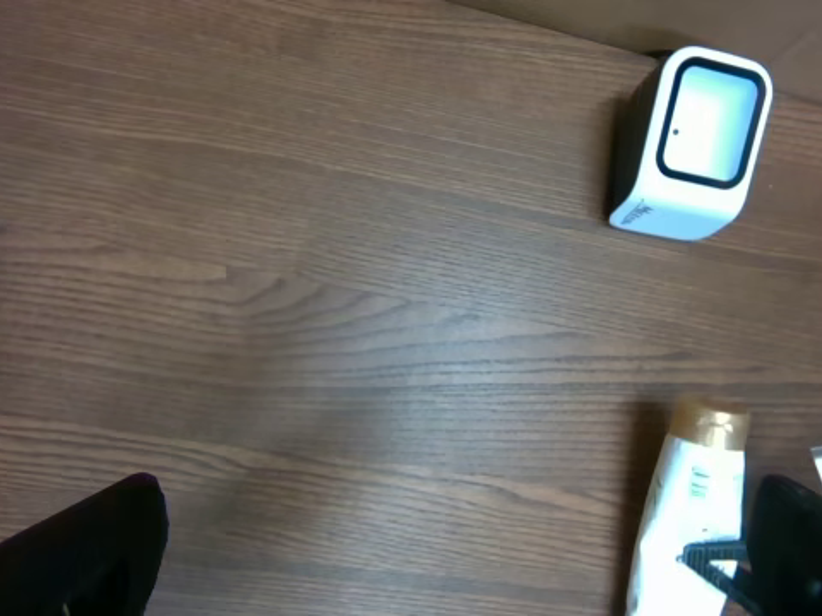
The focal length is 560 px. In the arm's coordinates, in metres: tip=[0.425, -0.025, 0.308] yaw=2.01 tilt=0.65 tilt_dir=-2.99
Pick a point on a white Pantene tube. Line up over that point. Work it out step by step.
White Pantene tube: pixel (694, 495)
Where the gripper would land: (355, 424)
Offset right in the picture ≈ 0.232 m
Offset up in the picture ≈ -0.047 m
Picture right, in the arm's axes = (cos(yaw), sin(yaw)) = (cos(2.01), sin(2.01)) = (-0.425, 0.905)
Picture up, in the arm's axes = (-sin(yaw), cos(yaw)) = (-0.905, -0.425)
Move = offset right * picture right + offset up * picture up = 0.232 * (-0.425, 0.905) + (-0.047) * (-0.905, -0.425) = (-0.056, 0.230) m
Target = tip + move = (0.425, -0.025) + (-0.056, 0.230) = (0.369, 0.205) m
Distance to move = sqrt((-0.056)^2 + 0.230^2) = 0.237 m
Lined up to begin with (within 0.02 m)? 0.237 >= 0.02, so no
